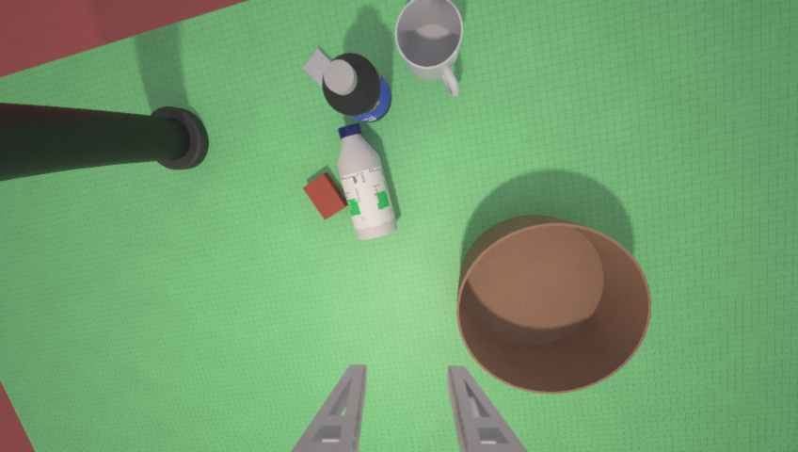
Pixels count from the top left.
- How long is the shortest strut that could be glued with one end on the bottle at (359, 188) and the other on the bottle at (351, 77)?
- 4 mm
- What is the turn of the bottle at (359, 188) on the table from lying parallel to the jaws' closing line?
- 75 degrees
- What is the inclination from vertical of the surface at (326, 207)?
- 90 degrees
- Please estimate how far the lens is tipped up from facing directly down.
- 14 degrees
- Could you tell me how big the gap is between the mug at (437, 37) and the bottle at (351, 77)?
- 31 mm
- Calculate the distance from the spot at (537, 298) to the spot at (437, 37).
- 383 mm
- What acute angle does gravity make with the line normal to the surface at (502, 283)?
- 0 degrees
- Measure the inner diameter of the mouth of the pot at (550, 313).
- 211 mm
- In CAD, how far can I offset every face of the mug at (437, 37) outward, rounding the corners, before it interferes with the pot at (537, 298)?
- 170 mm
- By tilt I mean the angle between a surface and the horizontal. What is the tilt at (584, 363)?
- 85 degrees
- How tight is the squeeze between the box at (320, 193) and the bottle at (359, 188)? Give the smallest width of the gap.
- 10 mm
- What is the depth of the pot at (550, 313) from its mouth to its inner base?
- 90 mm
